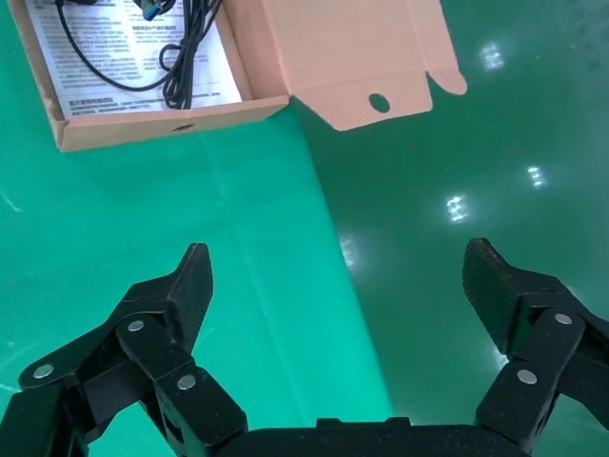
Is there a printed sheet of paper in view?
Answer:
Yes, a white sheet covered in printed text is in view.
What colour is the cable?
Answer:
The cable is black.
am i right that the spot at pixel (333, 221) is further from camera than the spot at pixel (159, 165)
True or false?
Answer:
True.
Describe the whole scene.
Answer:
An open cardboard box sits at the top left on a bright green surface, with a printed sheet and a bundled black cable inside it. A darker green, shiny surface with light reflections fills the right side. The two black fingers of a gripper reach in from the bottom of the view, with nothing held between them.
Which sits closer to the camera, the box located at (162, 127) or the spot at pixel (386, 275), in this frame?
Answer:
The box located at (162, 127).
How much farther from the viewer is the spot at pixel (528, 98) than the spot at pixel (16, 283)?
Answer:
15.0 in.
